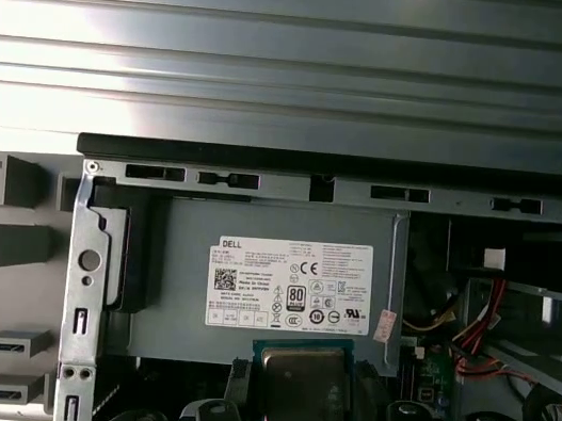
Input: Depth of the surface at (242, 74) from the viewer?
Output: 366 mm
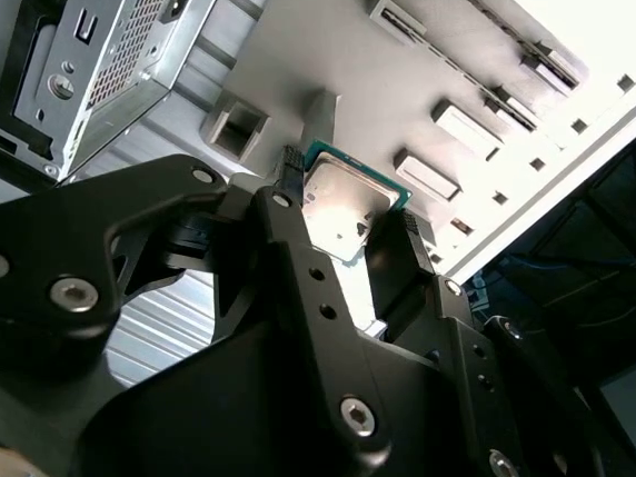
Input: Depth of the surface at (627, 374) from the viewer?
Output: 1218 mm
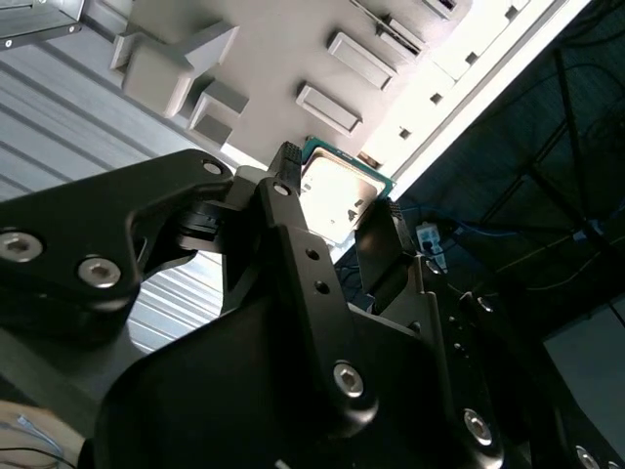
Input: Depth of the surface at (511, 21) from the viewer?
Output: 299 mm
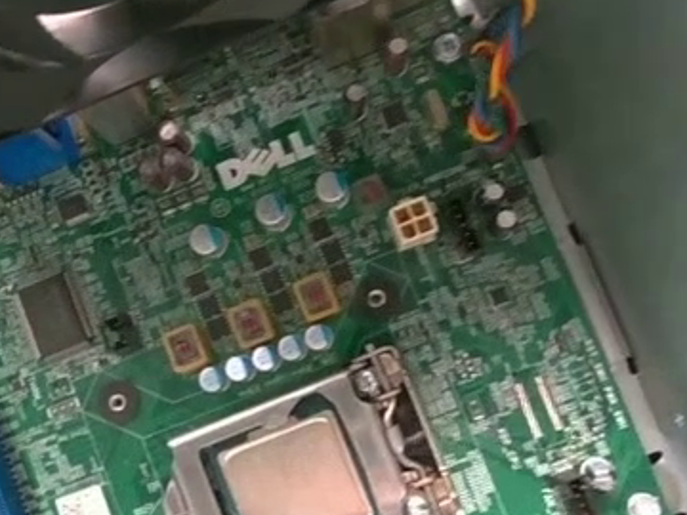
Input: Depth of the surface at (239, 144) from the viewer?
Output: 209 mm
